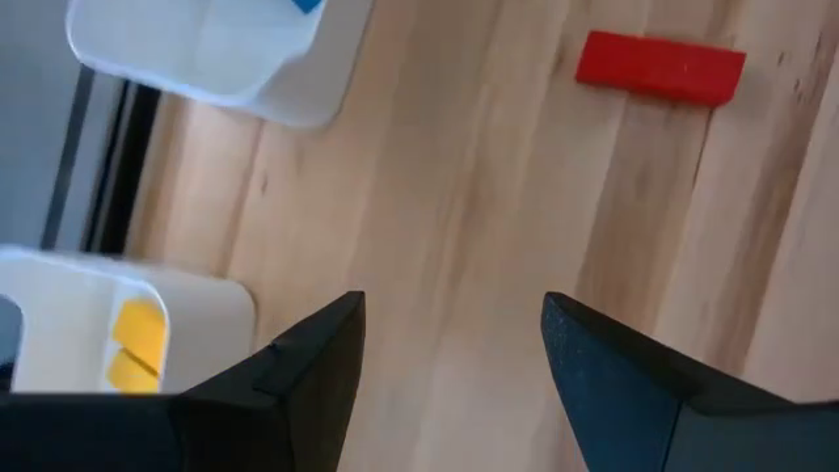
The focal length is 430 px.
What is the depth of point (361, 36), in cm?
26.9
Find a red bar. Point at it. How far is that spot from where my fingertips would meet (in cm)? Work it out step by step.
Where the fingertips would meet: pixel (462, 314), depth ≈ 11.0 cm
Red bar: pixel (677, 71), depth ≈ 21.4 cm
Forward = object depth - fingertip depth = 21.4 - 11.0 = 10.4 cm
Right of the fingertips ≈ 11.9 cm
Down from the fingertips ≈ -10.5 cm
Total distance = √(forward² + right² + down²) = √(10.4² + 11.9² + (-10.5)²) = 19.0 cm
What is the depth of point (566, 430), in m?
0.234
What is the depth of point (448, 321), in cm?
25.4
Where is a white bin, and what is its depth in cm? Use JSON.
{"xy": [257, 58], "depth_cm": 29.3}
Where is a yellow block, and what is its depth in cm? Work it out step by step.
Pixel: (140, 321)
Edges: (136, 357), (142, 300)
Apparent size = √((142 - 136)² + (357 - 300)²) = 57 px
Real size ≈ 4.0 cm
Distance = focal length · real size / apparent size = 430 · 4.0 / 57 = 30.2 cm
